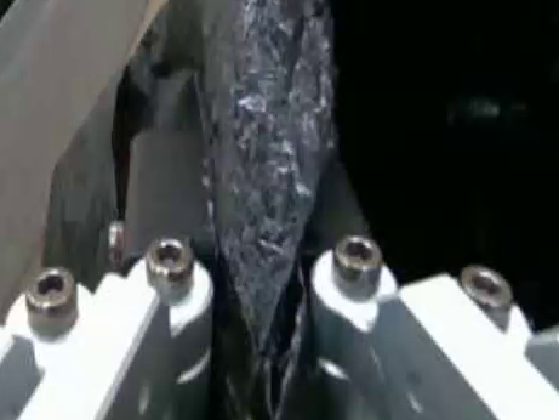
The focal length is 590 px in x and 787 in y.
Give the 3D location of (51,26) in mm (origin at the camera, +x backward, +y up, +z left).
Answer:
(-655, 162, 270)

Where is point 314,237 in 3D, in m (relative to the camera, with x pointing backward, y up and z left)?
(-0.099, -0.003, -0.005)

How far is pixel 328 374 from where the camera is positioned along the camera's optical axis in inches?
3.80

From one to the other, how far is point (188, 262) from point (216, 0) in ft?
0.14

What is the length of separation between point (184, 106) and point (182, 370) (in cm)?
4.2

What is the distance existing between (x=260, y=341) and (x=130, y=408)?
0.02 metres

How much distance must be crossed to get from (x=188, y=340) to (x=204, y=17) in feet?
0.17

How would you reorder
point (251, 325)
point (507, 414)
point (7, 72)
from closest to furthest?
point (507, 414), point (251, 325), point (7, 72)

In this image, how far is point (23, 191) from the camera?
2.087ft

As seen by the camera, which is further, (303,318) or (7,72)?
(7,72)

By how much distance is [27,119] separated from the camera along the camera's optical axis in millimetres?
627

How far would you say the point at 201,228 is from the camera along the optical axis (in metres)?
0.10

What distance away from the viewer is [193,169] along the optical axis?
10.5 centimetres

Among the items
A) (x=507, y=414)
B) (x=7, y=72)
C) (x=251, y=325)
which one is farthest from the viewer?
(x=7, y=72)

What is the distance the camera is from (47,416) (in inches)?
2.64

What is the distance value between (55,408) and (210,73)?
56 millimetres

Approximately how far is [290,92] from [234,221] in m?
0.02

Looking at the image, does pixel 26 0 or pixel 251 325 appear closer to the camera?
pixel 251 325

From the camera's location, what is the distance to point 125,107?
0.13m

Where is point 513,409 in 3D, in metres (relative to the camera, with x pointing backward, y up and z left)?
(-0.072, -0.016, -0.025)

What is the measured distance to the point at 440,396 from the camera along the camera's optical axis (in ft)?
0.26

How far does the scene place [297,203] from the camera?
0.322ft
